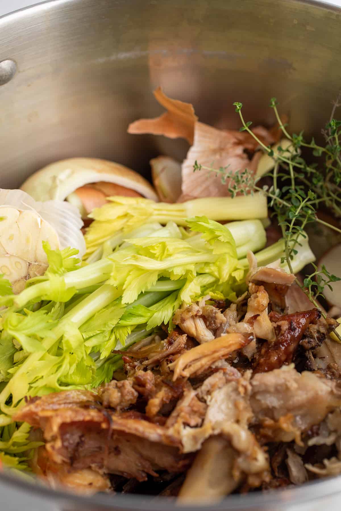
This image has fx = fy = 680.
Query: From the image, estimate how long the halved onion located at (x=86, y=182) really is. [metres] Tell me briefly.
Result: Around 0.08m long.
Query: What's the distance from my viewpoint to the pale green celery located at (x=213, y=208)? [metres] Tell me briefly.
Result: Estimated at 0.41m.
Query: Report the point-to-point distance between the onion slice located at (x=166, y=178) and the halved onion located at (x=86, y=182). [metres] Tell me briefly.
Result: Looks like 0.06m.
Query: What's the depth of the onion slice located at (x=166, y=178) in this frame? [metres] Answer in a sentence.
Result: Its depth is about 0.45m.
